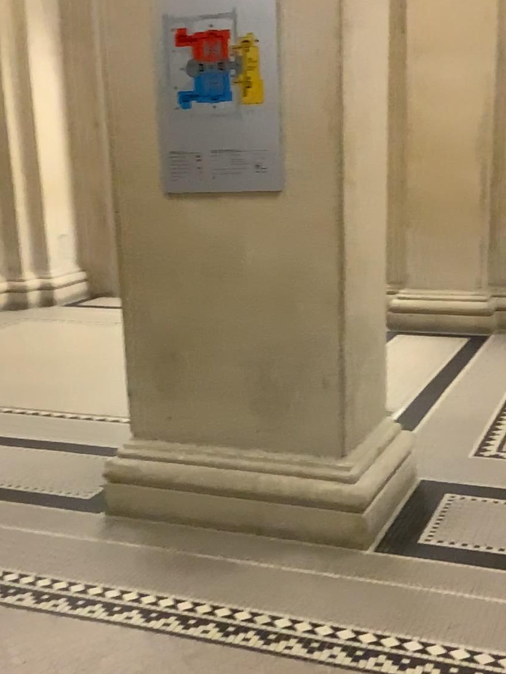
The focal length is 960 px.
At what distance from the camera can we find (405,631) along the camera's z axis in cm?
264

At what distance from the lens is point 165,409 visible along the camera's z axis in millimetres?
3440

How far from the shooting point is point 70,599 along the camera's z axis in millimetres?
2880

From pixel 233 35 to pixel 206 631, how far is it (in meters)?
1.81

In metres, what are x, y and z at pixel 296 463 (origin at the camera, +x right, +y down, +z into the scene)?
(0.15, 0.44, 3.30)

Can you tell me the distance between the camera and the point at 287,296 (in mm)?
3177

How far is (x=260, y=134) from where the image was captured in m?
3.09

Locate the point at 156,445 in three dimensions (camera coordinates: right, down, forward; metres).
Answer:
(-0.35, 0.40, 3.46)

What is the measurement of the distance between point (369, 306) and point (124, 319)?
879mm

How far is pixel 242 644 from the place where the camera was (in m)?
2.59

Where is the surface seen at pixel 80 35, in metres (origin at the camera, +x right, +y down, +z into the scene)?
(-0.60, -1.05, 3.38)

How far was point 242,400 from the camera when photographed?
332cm

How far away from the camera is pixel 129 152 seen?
3284mm

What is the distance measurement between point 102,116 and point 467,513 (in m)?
1.91

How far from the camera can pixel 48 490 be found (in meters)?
3.80
